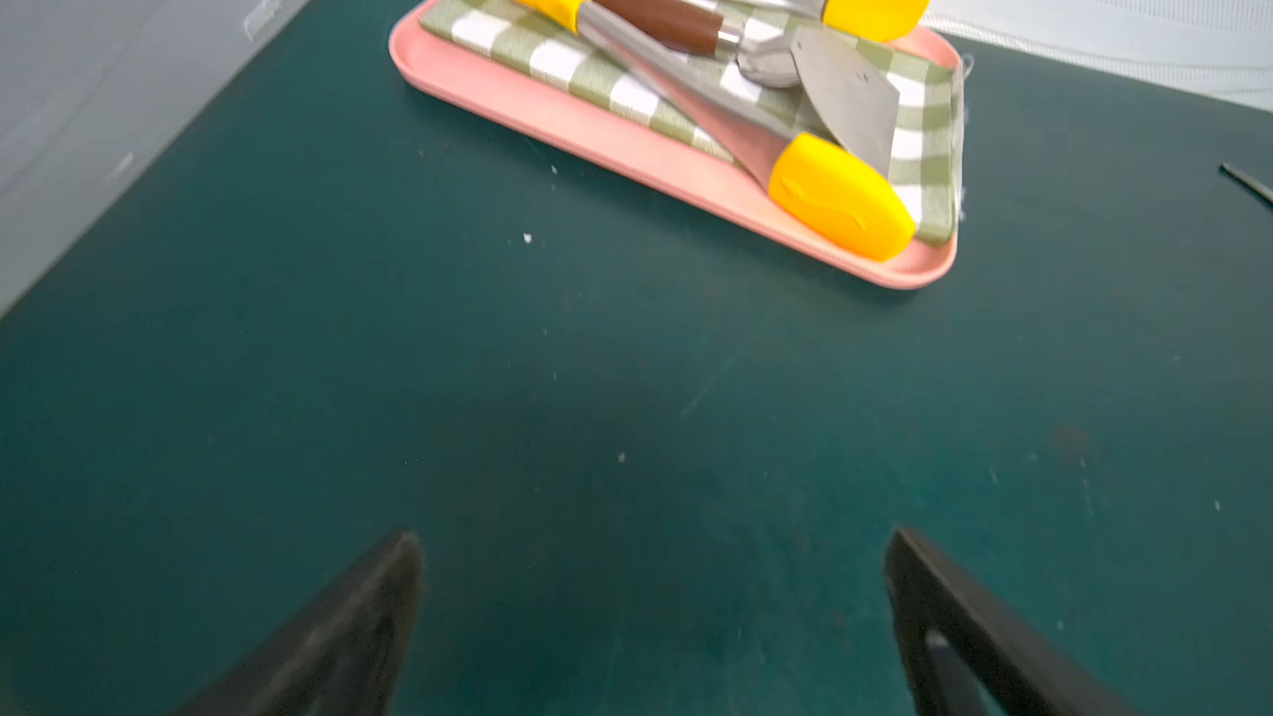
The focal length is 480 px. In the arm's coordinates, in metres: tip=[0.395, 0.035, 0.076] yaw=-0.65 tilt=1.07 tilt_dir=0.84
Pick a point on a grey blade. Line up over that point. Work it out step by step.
Grey blade: pixel (855, 100)
Going straight down, the gripper lands at: (627, 591)
Gap right in the image ~ 0.115 m
Gap up in the image ~ 0.213 m
Image right, in the arm's axes = (cos(yaw), sin(yaw)) = (cos(-0.65), sin(-0.65)) = (0.796, -0.605)
Image up, in the arm's axes = (-sin(yaw), cos(yaw)) = (0.605, 0.796)
Move = gap right * image right + gap up * image up = 0.115 * (0.796, -0.605) + 0.213 * (0.605, 0.796) = (0.220, 0.100) m
Target = tip + move = (0.395, 0.035) + (0.220, 0.100) = (0.615, 0.135) m
Length of the move = sqrt(0.220**2 + 0.100**2) = 0.242 m
Lined up to begin with (within 0.02 m)? 0.242 >= 0.02, so no
